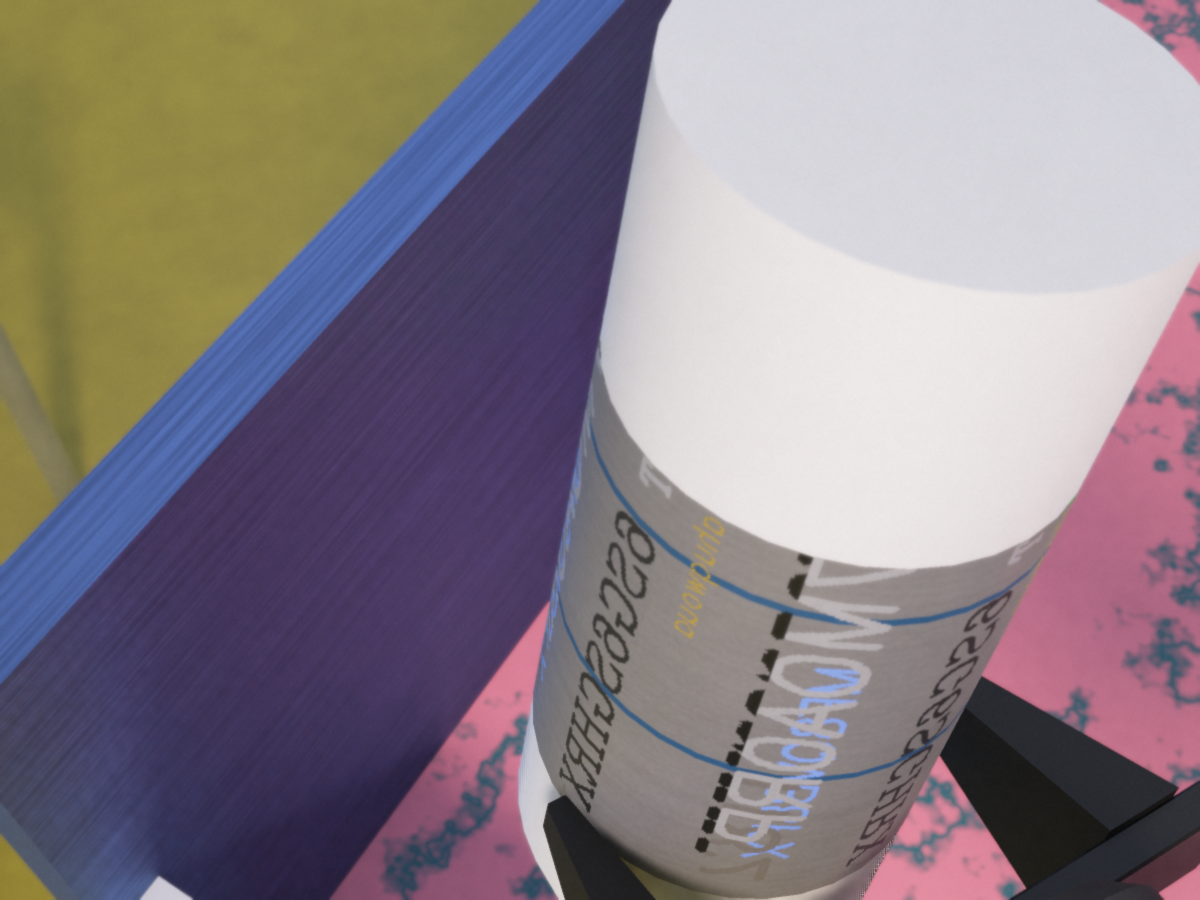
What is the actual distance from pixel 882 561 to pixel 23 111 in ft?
6.195

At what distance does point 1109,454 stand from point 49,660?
1.566 feet

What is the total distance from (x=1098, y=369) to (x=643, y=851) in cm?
10.3

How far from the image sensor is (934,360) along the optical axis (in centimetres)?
15.6

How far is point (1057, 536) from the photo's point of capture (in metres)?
0.679

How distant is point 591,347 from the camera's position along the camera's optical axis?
571 mm

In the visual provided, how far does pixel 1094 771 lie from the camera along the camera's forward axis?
0.243m

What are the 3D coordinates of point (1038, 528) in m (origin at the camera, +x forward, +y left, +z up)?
(0.185, -0.049, -0.009)

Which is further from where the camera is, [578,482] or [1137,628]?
[1137,628]

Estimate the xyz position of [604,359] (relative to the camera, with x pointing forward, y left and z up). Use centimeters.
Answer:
(19.2, -0.1, 1.0)

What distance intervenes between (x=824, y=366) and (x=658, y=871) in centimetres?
10.0

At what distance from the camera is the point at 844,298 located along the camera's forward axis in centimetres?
15.3

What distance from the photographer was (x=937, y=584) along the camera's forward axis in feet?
0.599

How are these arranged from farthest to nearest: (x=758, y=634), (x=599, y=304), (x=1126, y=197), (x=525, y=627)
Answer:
(x=525, y=627) → (x=599, y=304) → (x=758, y=634) → (x=1126, y=197)

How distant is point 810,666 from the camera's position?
0.192m

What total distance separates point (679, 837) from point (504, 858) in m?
0.395

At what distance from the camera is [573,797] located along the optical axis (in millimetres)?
237

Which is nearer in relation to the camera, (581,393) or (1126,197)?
(1126,197)

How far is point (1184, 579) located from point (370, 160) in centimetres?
133.1

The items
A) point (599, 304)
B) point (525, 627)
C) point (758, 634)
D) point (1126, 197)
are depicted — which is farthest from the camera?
point (525, 627)

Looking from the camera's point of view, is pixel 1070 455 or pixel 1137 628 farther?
pixel 1137 628

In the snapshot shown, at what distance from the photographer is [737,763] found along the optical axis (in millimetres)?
209

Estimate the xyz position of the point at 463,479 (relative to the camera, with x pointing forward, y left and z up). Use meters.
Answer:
(0.524, 0.043, -0.009)
